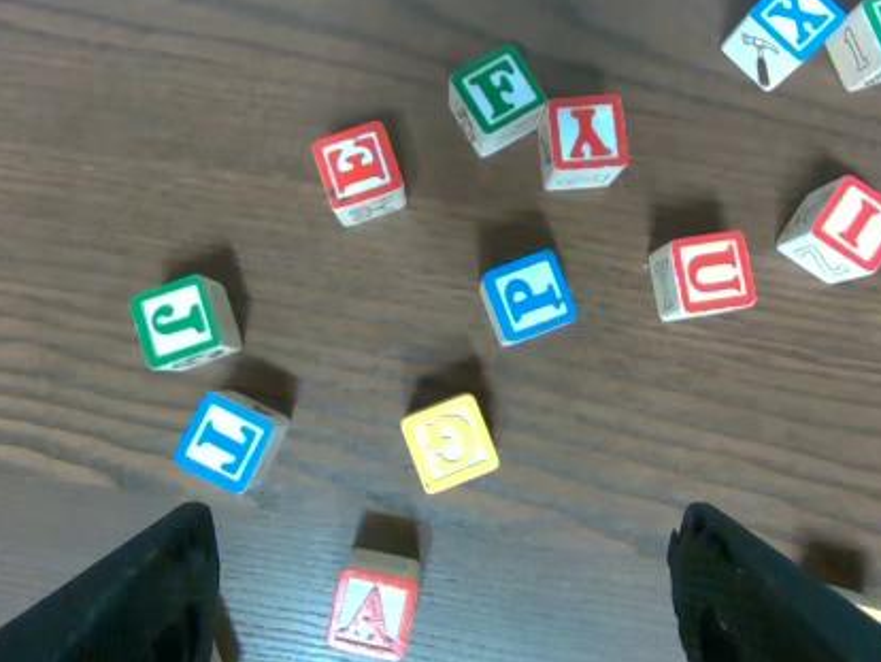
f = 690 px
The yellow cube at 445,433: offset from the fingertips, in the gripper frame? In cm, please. 0.3 cm to the right; 8.9 cm down; 14.3 cm forward
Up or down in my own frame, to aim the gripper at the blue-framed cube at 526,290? down
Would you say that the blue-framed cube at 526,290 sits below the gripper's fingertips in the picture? no
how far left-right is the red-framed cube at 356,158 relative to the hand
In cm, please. 3.2 cm to the left
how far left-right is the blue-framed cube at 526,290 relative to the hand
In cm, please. 3.4 cm to the right
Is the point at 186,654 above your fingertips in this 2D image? no
